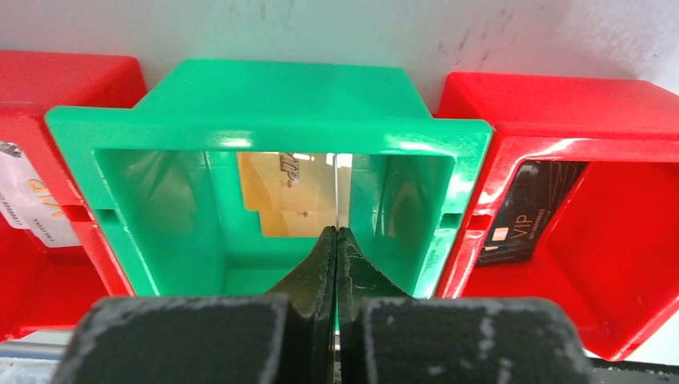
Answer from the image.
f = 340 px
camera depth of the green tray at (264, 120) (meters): 0.093
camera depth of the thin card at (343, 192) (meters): 0.202
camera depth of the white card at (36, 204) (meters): 0.192
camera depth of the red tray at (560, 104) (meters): 0.125
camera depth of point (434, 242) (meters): 0.123
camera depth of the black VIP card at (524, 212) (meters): 0.212
